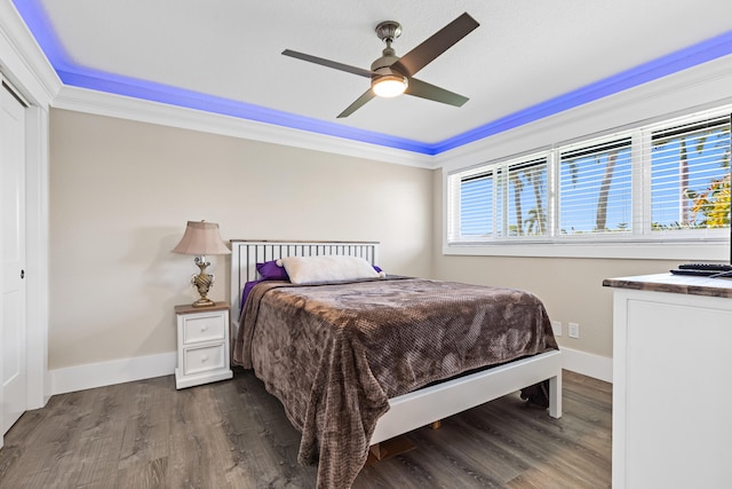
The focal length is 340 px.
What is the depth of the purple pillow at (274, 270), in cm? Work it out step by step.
Edges: (256, 270), (286, 270)
Physical span ≈ 26.1 cm
Span in the image = 286 − 256 = 30 px
Distance = focal length × physical span ÷ span in the image = 340 × 26.1 ÷ 30 = 295.8 cm
